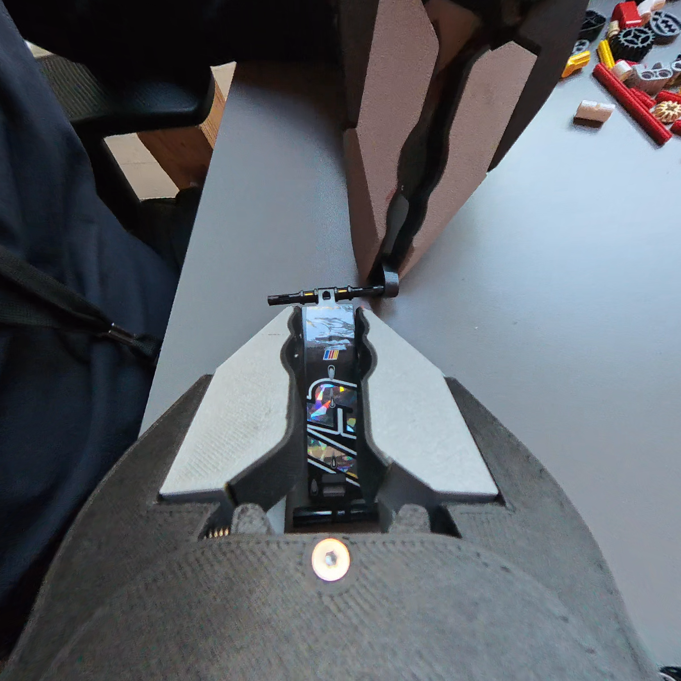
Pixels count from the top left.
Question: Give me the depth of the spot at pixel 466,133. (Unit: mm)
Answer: Estimated at 130mm.

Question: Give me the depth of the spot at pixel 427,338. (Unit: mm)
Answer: Estimated at 156mm.

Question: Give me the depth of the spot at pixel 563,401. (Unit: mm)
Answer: Estimated at 141mm.

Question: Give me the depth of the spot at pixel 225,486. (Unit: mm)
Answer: Estimated at 63mm.

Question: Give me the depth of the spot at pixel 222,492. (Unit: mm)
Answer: Estimated at 62mm.

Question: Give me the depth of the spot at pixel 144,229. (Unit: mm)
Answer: Estimated at 318mm.

